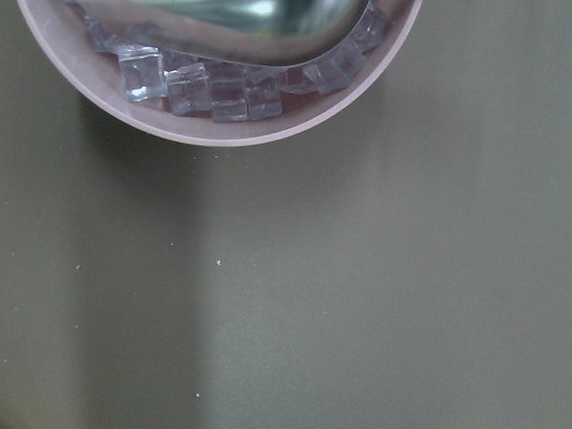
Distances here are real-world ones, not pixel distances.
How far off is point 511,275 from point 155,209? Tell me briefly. Somewhere around 10.1 inches.
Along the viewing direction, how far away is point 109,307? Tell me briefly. Close to 13.1 inches.
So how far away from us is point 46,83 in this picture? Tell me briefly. The camera is 12.3 inches from point 46,83.
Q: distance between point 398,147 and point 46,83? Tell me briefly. Best guess: 9.6 inches.
